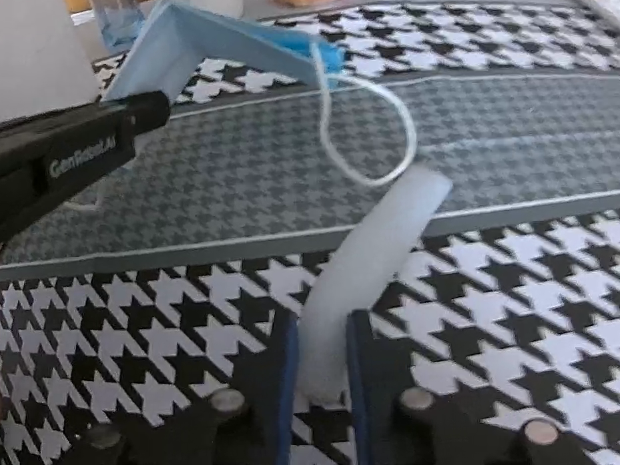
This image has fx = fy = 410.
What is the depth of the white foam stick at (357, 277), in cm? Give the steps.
True span ≈ 2.2 cm
Edges: (329, 262), (383, 291)
Span in pixels = √((383 - 329)² + (291 - 262)²) = 61 px
Depth = focal length · true span / span in pixels = 410 · 2.2 / 61 = 14.8 cm
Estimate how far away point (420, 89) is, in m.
0.229
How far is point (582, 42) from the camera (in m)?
0.263
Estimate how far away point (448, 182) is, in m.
0.171
